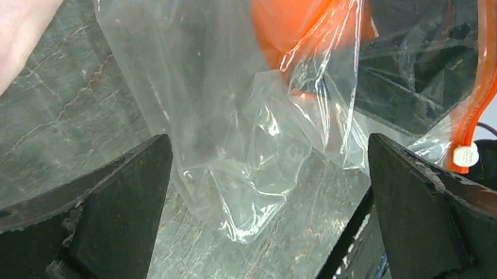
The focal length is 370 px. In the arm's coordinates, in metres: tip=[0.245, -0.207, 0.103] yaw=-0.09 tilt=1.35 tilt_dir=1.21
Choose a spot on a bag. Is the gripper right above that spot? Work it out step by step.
Bag: pixel (293, 14)
Going straight down, the gripper lands at: (135, 165)
Error right in the image ≈ 0.022 m
Error up in the image ≈ 0.070 m
Image right, in the arm's axes = (cos(yaw), sin(yaw)) = (cos(-0.09), sin(-0.09)) = (0.996, -0.090)
Image up, in the arm's axes = (-sin(yaw), cos(yaw)) = (0.090, 0.996)
Move = error right × image right + error up × image up = 0.022 × (0.996, -0.090) + 0.070 × (0.090, 0.996) = (0.028, 0.068) m
New position = tip + move = (0.245, -0.207) + (0.028, 0.068) = (0.273, -0.139) m
Length of the move = √(0.028² + 0.068²) = 0.074 m
Lined up (within 0.02 m)? 0.074 ≥ 0.02, so no
